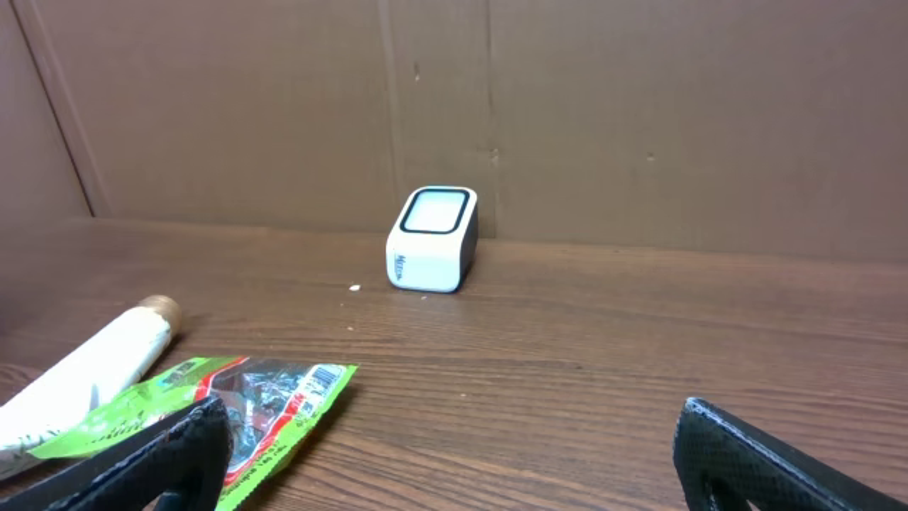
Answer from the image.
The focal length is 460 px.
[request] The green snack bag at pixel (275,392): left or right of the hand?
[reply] left
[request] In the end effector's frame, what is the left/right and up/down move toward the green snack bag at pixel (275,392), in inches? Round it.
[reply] 5 left; 7 down
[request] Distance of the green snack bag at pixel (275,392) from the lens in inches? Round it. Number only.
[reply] 14
